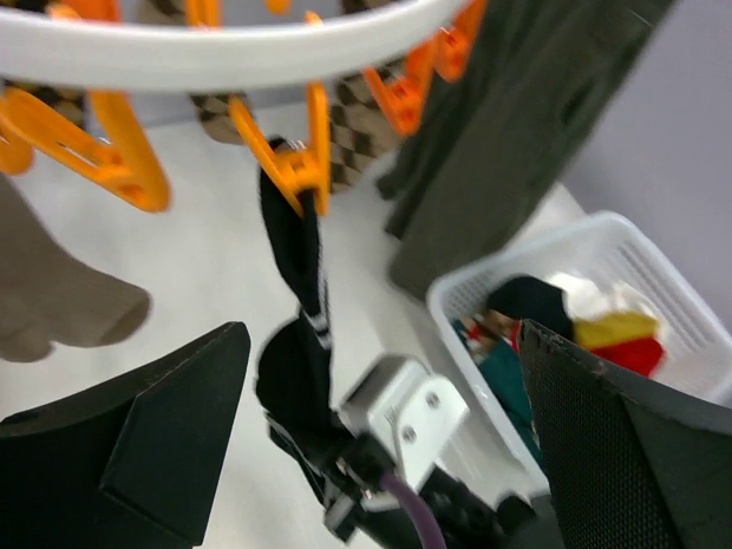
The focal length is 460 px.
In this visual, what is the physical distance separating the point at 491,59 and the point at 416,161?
183 millimetres

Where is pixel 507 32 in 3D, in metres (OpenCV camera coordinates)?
(0.126, -0.216, 0.404)

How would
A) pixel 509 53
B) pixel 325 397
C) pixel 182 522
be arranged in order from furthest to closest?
pixel 509 53 > pixel 325 397 > pixel 182 522

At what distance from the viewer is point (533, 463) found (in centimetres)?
44.9

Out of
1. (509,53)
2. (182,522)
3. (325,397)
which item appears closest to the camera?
(182,522)

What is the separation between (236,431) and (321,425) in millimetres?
268

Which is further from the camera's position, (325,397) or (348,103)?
(348,103)

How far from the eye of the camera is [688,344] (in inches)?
23.57

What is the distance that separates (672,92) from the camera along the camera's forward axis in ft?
2.099

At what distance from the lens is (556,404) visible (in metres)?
0.114

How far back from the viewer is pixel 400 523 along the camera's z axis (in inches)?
9.86

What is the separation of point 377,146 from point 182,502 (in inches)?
16.67

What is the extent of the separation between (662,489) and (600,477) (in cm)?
2.2

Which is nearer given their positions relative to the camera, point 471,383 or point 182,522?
point 182,522

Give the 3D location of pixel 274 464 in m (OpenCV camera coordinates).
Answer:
(-0.099, 0.207, 0.502)

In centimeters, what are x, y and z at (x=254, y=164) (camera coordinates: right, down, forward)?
(-16.9, -16.7, 70.3)

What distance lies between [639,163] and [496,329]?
384mm

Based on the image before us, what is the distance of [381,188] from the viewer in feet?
2.290

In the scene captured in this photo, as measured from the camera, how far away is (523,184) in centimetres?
38.0

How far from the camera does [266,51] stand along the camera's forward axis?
0.455ft

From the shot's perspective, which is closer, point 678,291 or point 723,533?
point 723,533

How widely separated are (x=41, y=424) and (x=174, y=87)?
10.0 centimetres

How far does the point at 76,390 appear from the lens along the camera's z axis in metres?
0.505
